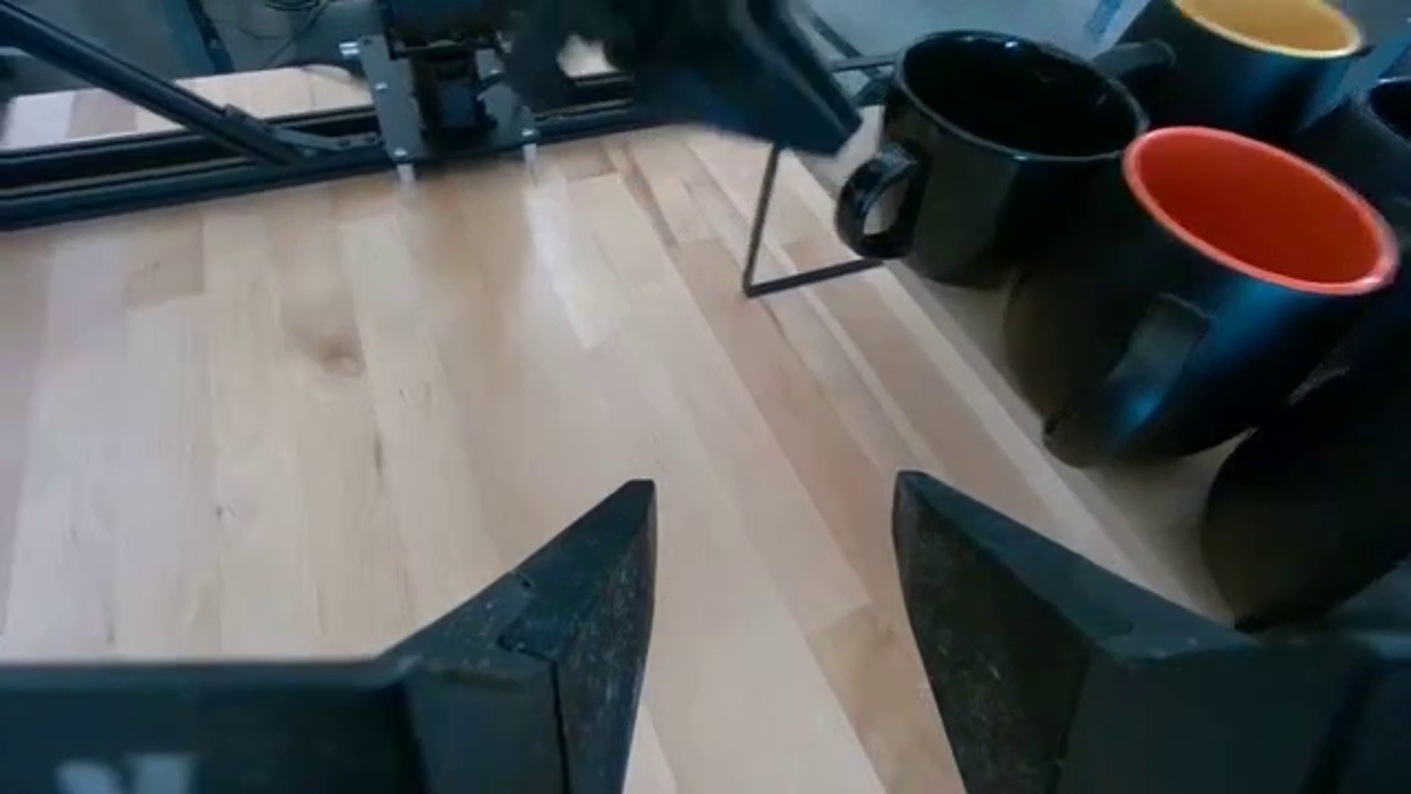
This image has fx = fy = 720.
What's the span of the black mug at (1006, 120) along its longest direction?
12.0 cm.
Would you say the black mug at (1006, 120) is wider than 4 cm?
Yes.
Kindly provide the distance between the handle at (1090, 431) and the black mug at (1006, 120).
17.2 cm.
